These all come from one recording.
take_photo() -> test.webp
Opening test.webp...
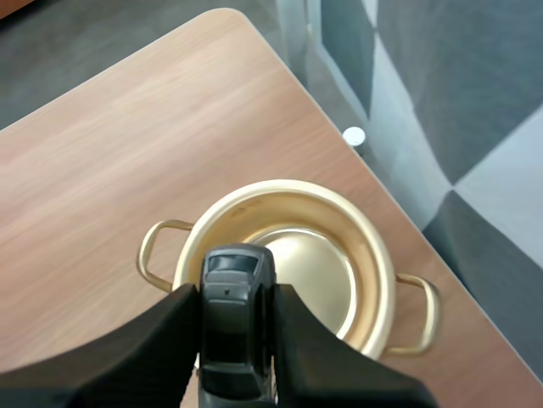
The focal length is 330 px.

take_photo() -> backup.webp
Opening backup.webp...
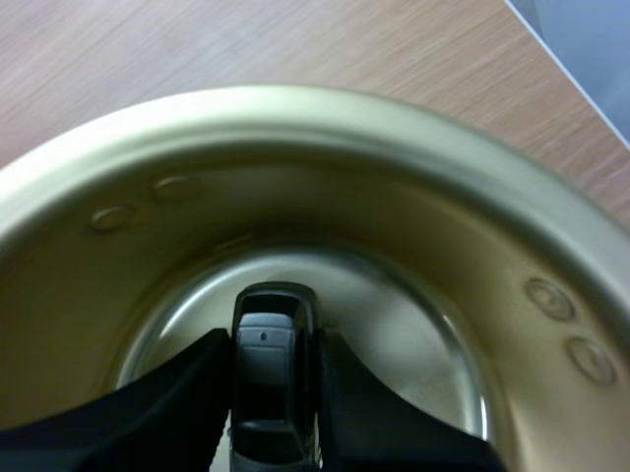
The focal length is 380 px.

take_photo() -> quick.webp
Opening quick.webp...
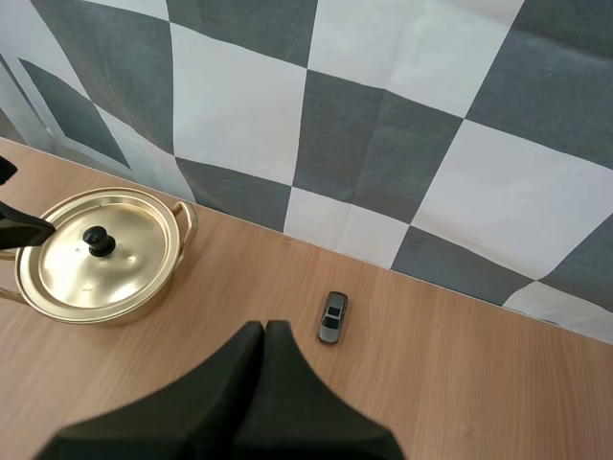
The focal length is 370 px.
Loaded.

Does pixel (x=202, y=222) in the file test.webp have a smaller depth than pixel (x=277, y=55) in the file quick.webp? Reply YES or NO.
YES
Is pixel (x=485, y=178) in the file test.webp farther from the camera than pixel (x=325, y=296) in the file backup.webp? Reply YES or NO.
YES
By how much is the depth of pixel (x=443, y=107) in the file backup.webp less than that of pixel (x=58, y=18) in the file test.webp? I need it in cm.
146.7 centimeters
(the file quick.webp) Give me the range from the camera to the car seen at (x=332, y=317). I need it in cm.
44.6 centimeters
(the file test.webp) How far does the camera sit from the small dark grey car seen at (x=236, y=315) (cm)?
10.4 centimeters
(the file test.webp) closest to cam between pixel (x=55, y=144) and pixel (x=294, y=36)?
pixel (x=55, y=144)
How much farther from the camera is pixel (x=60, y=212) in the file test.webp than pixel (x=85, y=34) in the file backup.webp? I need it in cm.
18.5 centimeters
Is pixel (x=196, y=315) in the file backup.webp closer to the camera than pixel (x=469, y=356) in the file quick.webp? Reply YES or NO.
YES
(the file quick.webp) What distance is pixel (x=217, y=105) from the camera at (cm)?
42.7 centimeters
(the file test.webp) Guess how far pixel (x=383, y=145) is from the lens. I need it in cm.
38.9 centimeters
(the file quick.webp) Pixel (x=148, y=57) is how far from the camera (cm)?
41.4 centimeters
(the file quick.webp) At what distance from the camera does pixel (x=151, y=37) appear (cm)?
39.7 centimeters
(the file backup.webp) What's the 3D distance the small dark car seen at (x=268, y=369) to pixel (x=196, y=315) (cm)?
5.9 centimeters
